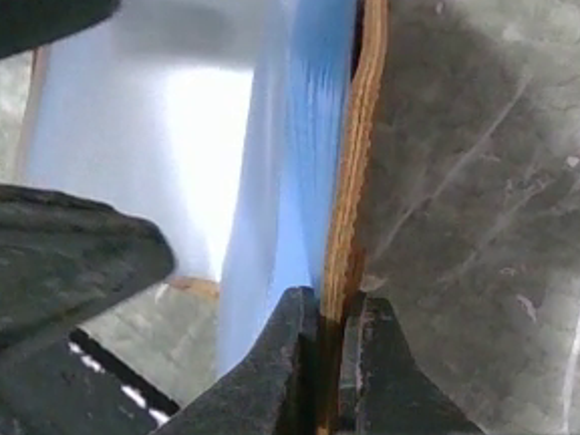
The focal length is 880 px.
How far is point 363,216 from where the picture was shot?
0.650ft

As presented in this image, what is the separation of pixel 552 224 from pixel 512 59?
0.033 m

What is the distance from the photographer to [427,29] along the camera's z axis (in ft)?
0.567

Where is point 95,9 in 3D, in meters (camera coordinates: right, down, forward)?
(-0.040, -0.043, 0.185)

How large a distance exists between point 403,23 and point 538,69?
31mm

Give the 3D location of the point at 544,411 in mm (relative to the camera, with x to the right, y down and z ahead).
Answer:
(53, 41, 179)

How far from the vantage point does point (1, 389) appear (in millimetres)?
342

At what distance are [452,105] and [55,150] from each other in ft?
0.344

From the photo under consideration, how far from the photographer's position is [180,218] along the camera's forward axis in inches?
8.62

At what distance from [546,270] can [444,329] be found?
3.1cm

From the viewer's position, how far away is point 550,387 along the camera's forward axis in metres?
0.176

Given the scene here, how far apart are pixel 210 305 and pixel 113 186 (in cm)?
4.5

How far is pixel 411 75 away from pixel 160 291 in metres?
0.114

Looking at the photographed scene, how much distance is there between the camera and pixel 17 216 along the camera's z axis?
121mm

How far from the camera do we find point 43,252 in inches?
4.94

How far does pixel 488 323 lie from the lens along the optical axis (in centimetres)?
18.2

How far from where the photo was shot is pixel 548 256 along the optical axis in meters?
0.168

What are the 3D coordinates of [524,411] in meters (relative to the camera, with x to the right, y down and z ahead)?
(0.050, 0.041, 0.182)
